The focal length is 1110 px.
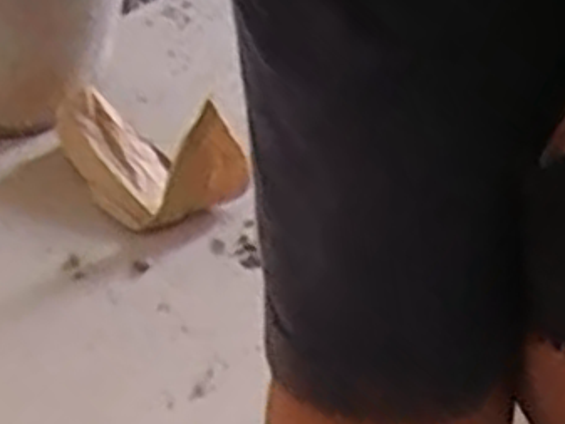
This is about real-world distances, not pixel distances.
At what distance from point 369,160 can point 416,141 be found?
0.56 inches

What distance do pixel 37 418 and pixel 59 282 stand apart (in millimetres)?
116

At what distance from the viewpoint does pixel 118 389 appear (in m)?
0.627

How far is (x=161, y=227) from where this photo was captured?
29.40 inches

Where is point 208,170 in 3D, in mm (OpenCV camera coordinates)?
(-50, -28, 750)

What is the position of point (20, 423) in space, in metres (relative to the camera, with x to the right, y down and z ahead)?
(-0.144, 0.116, 0.595)

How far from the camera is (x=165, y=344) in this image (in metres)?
0.660

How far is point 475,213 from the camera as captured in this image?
280 millimetres

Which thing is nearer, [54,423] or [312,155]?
[312,155]

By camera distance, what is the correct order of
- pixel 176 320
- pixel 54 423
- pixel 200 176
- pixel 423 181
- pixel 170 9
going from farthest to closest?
pixel 170 9 → pixel 200 176 → pixel 176 320 → pixel 54 423 → pixel 423 181

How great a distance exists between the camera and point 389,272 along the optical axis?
0.291 metres

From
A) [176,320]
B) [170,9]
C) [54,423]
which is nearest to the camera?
[54,423]

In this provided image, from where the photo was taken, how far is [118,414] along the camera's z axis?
610mm

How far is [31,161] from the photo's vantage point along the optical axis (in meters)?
0.793

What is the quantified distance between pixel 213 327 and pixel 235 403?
6.5 centimetres

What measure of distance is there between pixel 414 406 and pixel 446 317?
0.085 ft

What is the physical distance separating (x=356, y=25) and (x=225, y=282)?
0.454 metres

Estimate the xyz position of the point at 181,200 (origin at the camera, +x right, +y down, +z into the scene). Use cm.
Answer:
(-6.8, -0.8, 75.1)

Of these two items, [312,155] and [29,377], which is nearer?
[312,155]

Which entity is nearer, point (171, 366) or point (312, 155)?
point (312, 155)

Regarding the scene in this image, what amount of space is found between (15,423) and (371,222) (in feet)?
1.198

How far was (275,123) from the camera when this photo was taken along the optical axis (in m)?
0.301

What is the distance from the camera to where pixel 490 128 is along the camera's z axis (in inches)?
10.73
